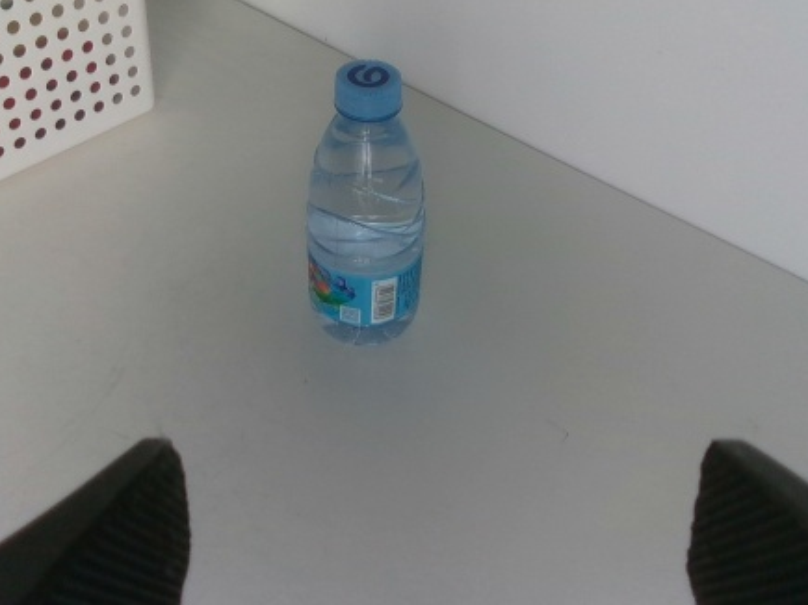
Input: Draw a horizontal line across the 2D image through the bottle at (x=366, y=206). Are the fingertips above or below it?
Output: below
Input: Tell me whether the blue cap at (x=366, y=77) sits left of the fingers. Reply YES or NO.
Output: YES
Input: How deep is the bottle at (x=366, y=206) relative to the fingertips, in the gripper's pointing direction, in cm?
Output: 30.7
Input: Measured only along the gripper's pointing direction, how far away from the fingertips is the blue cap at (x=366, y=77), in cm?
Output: 31.0
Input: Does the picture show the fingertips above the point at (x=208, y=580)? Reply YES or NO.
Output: YES
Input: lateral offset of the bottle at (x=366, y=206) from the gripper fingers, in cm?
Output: left by 2.4
